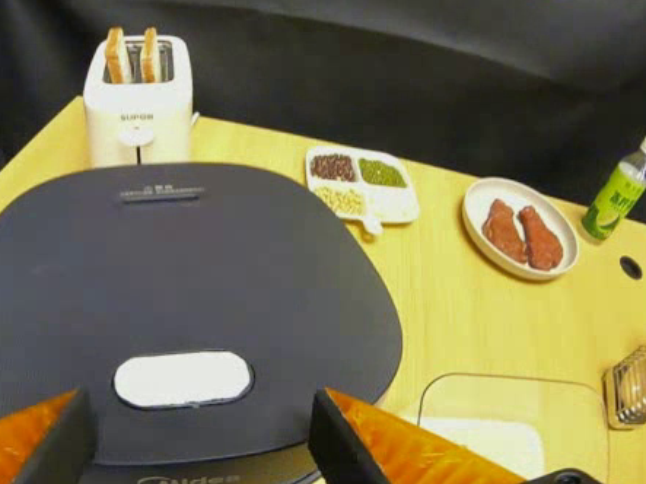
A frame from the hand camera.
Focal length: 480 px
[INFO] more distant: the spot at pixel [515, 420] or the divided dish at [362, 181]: the divided dish at [362, 181]
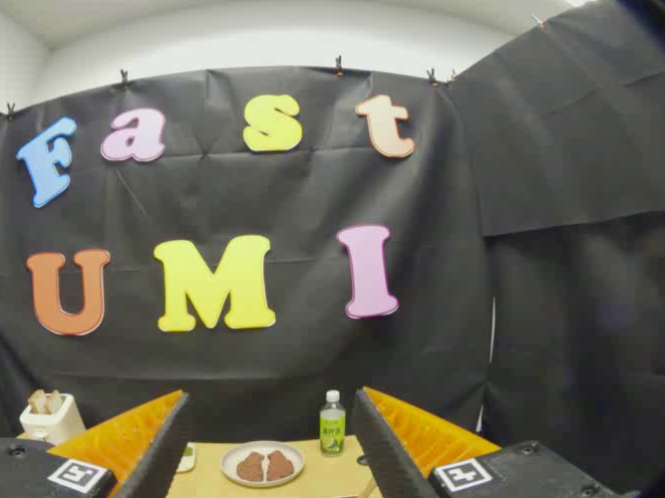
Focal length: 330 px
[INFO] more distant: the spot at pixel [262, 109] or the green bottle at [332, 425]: the spot at pixel [262, 109]
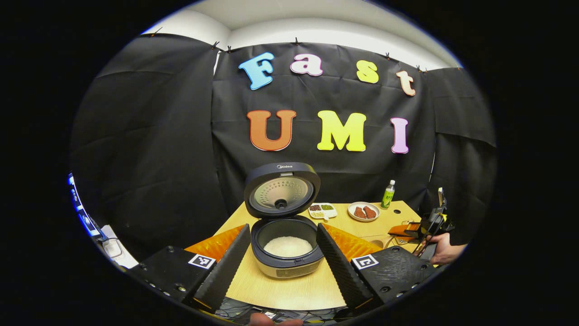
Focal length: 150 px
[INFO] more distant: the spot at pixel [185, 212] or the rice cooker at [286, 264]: the spot at pixel [185, 212]
